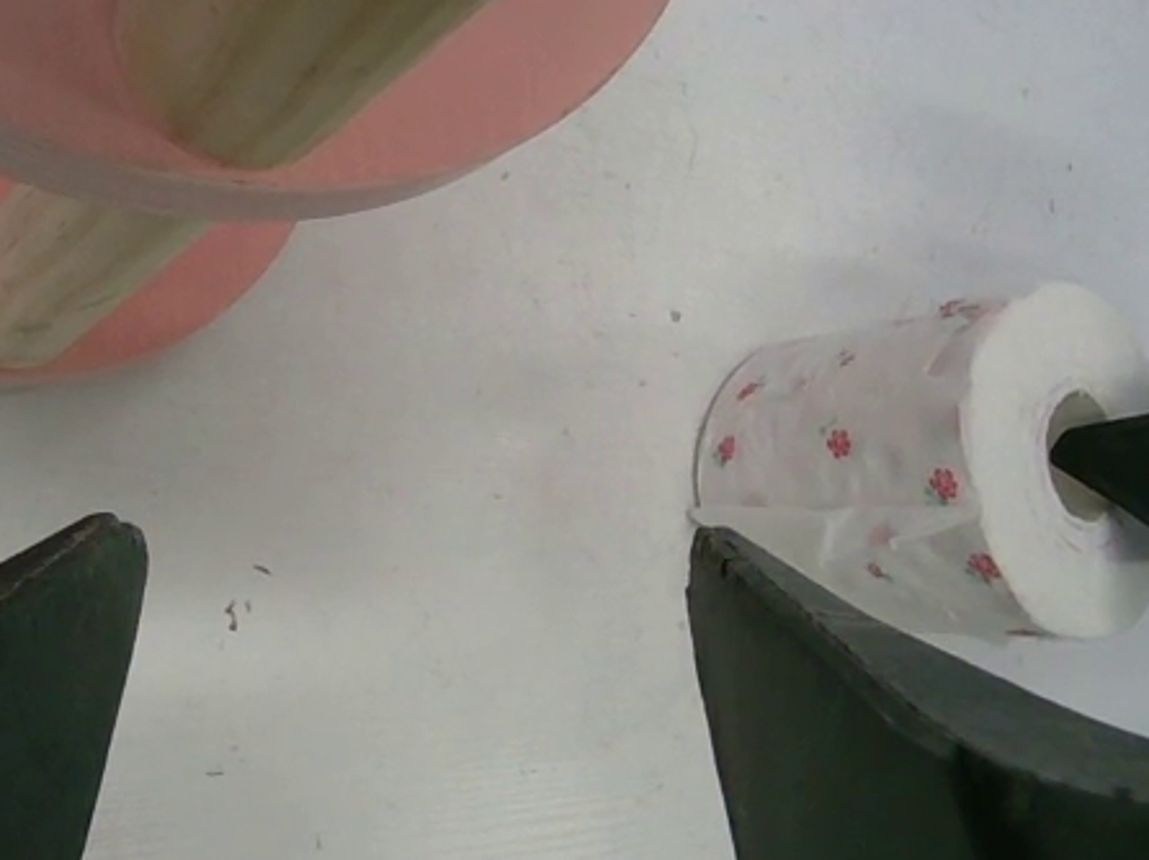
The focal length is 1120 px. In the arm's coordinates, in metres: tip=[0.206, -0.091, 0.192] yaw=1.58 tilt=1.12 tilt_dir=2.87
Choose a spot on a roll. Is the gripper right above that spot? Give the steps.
Roll: pixel (882, 462)
Where the gripper would land: (101, 571)
Error right in the picture: about 0.215 m
Error up in the picture: about 0.035 m
Picture right, in the arm's axes = (cos(yaw), sin(yaw)) = (cos(1.58), sin(1.58)) = (-0.009, 1.000)
Picture up, in the arm's axes = (-sin(yaw), cos(yaw)) = (-1.000, -0.009)
Move = error right * picture right + error up * picture up = 0.215 * (-0.009, 1.000) + 0.035 * (-1.000, -0.009) = (-0.037, 0.215) m
Goal = tip + move = (0.206, -0.091) + (-0.037, 0.215) = (0.169, 0.124) m
Distance to move = sqrt((-0.037)^2 + 0.215^2) = 0.218 m
Lined up (within 0.02 m)? 0.218 >= 0.02, so no
